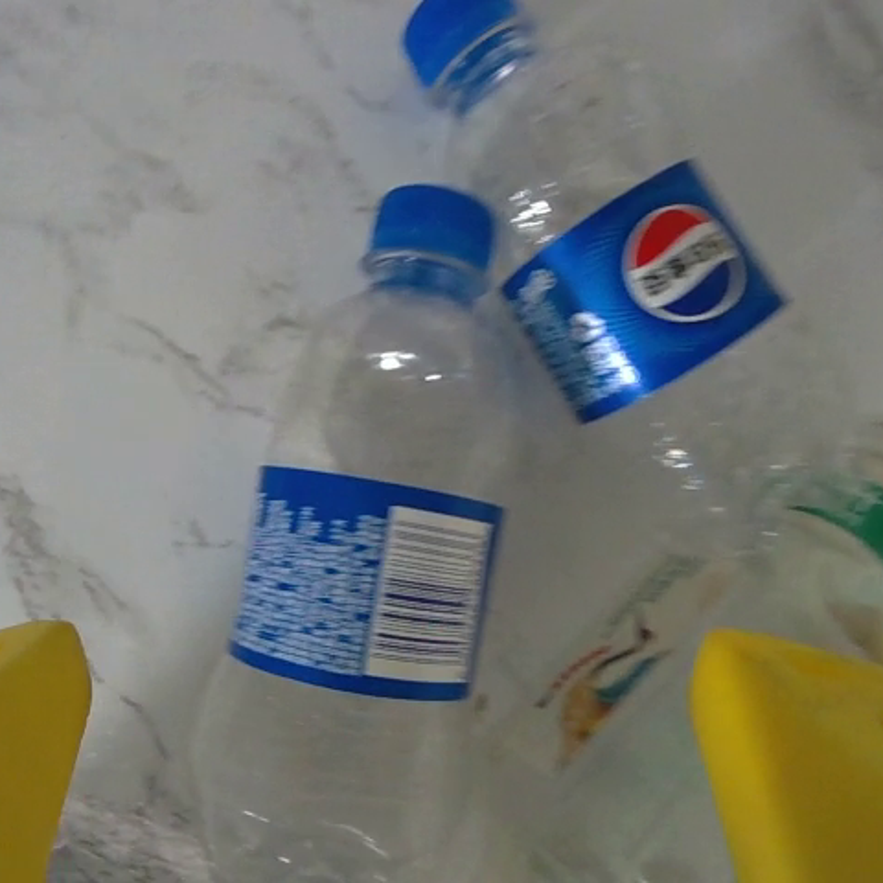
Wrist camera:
<question>In a swap of the bottle located at [330, 753] and the blue label located at [652, 286], is the bottle located at [330, 753]'s trip across the image toward the left or right?</question>
<answer>right</answer>
<question>To place a caption next to the green label located at [872, 514] inside the gap between the green label located at [872, 514] and the gripper, should it sit to the right or left of the green label located at [872, 514]?</question>
<answer>left</answer>
<question>Told to pick the object farther left in the photo, which should the robot choose: the blue label located at [652, 286] or the green label located at [872, 514]?</question>
<answer>the blue label</answer>
<question>Which side of the photo, bottom or top, should a crop start from so that the green label located at [872, 514] disappears before the blue label located at [652, 286]?</question>
<answer>bottom</answer>
